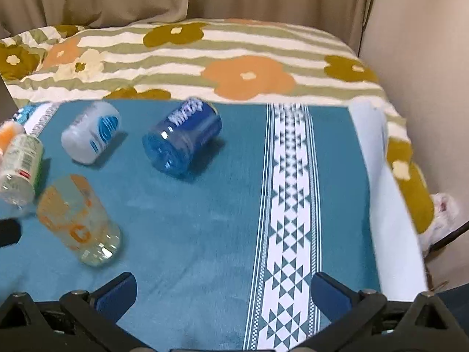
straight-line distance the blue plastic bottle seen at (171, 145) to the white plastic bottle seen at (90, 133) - 4.6 inches.
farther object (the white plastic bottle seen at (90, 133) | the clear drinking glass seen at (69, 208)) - The white plastic bottle.
